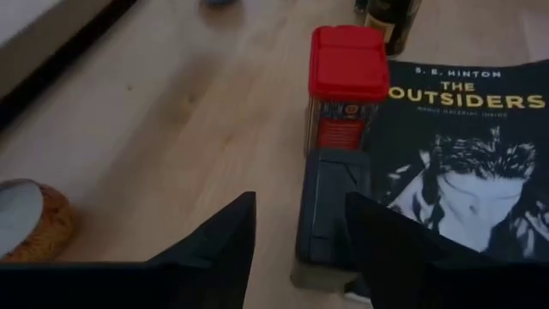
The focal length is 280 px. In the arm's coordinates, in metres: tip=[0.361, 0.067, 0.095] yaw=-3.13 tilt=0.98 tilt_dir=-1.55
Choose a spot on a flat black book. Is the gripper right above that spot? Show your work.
Flat black book: at (463, 163)
Going straight down, the gripper lands at: (300, 220)
Offset right in the image ≈ 0.125 m
Offset up in the image ≈ 0.067 m
Image right, in the arm's axes = (cos(yaw), sin(yaw)) = (cos(-3.13), sin(-3.13)) = (-1.000, -0.012)
Image up, in the arm's axes = (-sin(yaw), cos(yaw)) = (0.012, -1.000)
Move = offset right × image right + offset up × image up = 0.125 × (-1.000, -0.012) + 0.067 × (0.012, -1.000) = (-0.124, -0.069) m
Goal = tip + move = (0.361, 0.067) + (-0.124, -0.069) = (0.237, -0.002) m
Distance to move = √((-0.124)² + (-0.069)²) = 0.142 m
Lined up (within 0.02 m)? 0.142 ≥ 0.02, so no
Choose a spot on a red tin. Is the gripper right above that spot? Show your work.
Red tin: at (347, 81)
Going straight down, the gripper lands at: (300, 220)
Offset right in the image ≈ 0.032 m
Offset up in the image ≈ 0.084 m
Image right, in the arm's axes = (cos(yaw), sin(yaw)) = (cos(-3.13), sin(-3.13)) = (-1.000, -0.012)
Image up, in the arm's axes = (-sin(yaw), cos(yaw)) = (0.012, -1.000)
Move = offset right × image right + offset up × image up = 0.032 × (-1.000, -0.012) + 0.084 × (0.012, -1.000) = (-0.031, -0.084) m
Goal = tip + move = (0.361, 0.067) + (-0.031, -0.084) = (0.330, -0.017) m
Distance to move = √((-0.031)² + (-0.084)²) = 0.090 m
Lined up (within 0.02 m)? 0.090 ≥ 0.02, so no
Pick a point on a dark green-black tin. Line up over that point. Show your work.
Dark green-black tin: at (334, 206)
Going straight down, the gripper lands at: (300, 220)
Offset right in the image ≈ 0.015 m
Offset up in the image ≈ 0.007 m
Image right, in the arm's axes = (cos(yaw), sin(yaw)) = (cos(-3.13), sin(-3.13)) = (-1.000, -0.012)
Image up, in the arm's axes = (-sin(yaw), cos(yaw)) = (0.012, -1.000)
Move = offset right × image right + offset up × image up = 0.015 × (-1.000, -0.012) + 0.007 × (0.012, -1.000) = (-0.015, -0.007) m
Goal = tip + move = (0.361, 0.067) + (-0.015, -0.007) = (0.346, 0.060) m
Distance to move = √((-0.015)² + (-0.007)²) = 0.017 m
Already lined up (within 0.02 m)? 0.017 < 0.02, so yes
